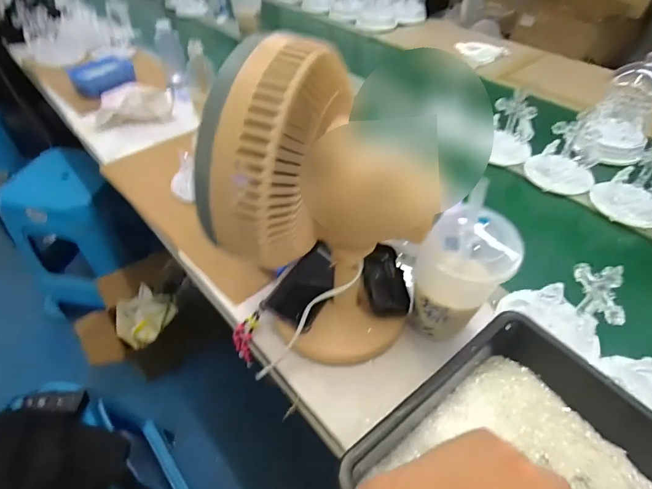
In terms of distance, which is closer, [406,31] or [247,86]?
[247,86]

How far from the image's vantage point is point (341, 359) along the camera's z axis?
0.484m

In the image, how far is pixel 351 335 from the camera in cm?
49.7

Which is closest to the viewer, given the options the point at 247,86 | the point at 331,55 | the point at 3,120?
the point at 247,86

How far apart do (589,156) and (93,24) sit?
1.403 metres

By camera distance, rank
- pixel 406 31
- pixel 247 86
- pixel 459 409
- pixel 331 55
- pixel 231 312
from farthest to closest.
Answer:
pixel 406 31 → pixel 231 312 → pixel 459 409 → pixel 331 55 → pixel 247 86

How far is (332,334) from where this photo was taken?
1.639 ft

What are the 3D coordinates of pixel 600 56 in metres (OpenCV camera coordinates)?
(1.642, -1.124, 2.224)

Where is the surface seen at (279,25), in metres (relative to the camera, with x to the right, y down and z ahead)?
(-0.165, -0.790, 1.364)

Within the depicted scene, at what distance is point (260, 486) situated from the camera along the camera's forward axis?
45.59 inches

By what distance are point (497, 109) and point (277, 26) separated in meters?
0.909

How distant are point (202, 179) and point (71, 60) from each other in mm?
1164

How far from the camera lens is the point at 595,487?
14.89 inches

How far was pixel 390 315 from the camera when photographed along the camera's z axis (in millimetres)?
510

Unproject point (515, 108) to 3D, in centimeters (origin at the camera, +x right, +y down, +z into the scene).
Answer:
(40.3, -28.8, 79.1)

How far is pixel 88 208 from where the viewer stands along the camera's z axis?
1.123m

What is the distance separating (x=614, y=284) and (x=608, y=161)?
41.7cm

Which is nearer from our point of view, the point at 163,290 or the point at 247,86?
the point at 247,86

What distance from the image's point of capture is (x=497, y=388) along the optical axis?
1.411 feet

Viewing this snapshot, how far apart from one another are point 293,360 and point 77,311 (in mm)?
1325

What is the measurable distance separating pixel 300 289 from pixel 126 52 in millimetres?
1062

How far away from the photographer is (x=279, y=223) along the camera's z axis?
0.333 meters

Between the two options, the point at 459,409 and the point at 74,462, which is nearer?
the point at 459,409
